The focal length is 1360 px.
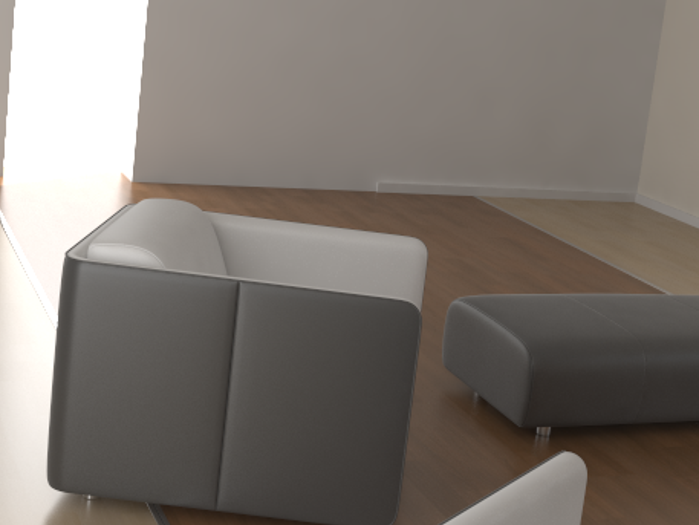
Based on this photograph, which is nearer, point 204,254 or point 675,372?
point 204,254

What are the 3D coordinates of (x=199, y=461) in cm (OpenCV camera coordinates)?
(-38, 50, 350)

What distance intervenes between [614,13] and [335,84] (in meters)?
1.95

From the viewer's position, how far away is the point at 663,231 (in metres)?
8.11

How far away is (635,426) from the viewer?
15.2 feet

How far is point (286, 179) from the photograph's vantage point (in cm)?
812

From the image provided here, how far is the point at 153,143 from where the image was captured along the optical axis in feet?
25.5

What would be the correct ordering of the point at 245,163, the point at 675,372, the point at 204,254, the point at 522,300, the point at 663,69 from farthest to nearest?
the point at 663,69, the point at 245,163, the point at 522,300, the point at 675,372, the point at 204,254

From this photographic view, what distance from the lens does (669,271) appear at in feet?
23.1

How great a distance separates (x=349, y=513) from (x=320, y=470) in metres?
0.14

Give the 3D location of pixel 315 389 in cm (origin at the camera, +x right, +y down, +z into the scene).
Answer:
(-8, 32, 344)

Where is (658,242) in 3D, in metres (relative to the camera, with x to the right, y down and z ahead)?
(1.79, -0.11, 7.78)

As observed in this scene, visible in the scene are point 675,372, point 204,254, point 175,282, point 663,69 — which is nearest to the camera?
point 175,282

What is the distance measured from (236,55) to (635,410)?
4082 mm

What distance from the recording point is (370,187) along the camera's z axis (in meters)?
8.33

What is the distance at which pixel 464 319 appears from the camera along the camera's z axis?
4.71 metres

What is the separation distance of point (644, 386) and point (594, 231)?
3.52 m

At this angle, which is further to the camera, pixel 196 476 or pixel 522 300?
pixel 522 300

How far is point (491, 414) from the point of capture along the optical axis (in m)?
4.61

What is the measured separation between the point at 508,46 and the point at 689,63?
1.18 meters

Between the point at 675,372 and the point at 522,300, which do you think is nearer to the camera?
the point at 675,372

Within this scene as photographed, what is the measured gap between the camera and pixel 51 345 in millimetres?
4844

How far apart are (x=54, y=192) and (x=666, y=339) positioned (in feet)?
12.7
